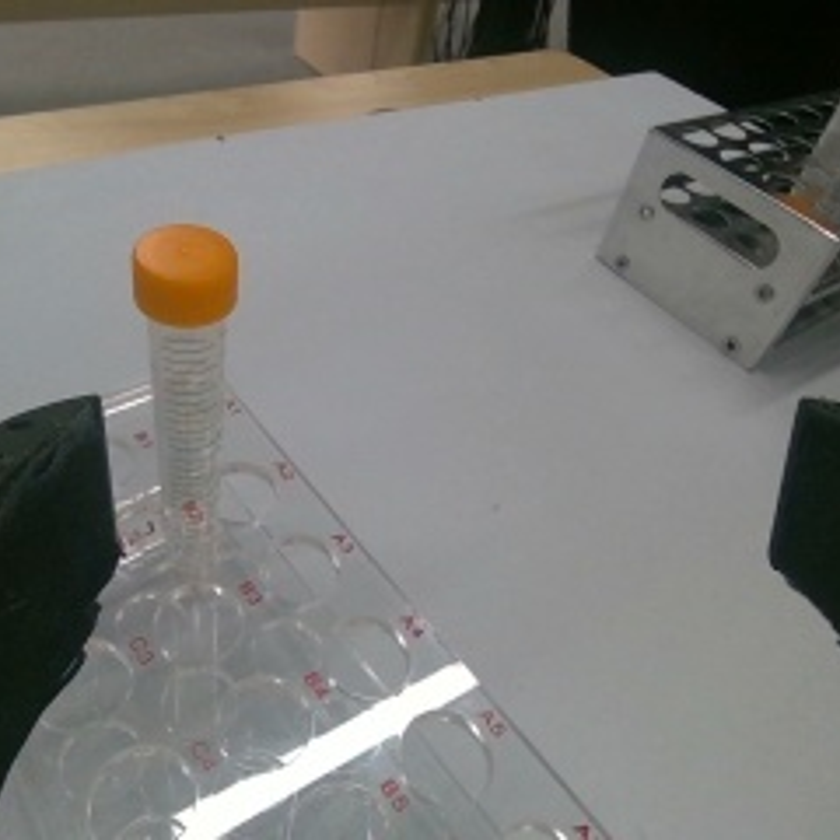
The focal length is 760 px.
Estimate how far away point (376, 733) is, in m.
0.14
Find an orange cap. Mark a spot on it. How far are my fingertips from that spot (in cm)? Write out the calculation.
Where the fingertips would meet: at (431, 433), depth ≈ 11.2 cm
Orange cap: at (187, 260), depth ≈ 14.8 cm
Ahead = object depth − fingertip depth = 14.8 − 11.2 = 3.6 cm
Right of the fingertips ≈ -4.4 cm
Down from the fingertips ≈ -3.3 cm
Total distance = √(ahead² + right² + down²) = √(3.6² + (-4.4)² + (-3.3)²) = 6.6 cm
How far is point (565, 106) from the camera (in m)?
0.55
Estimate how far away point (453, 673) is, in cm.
15.3
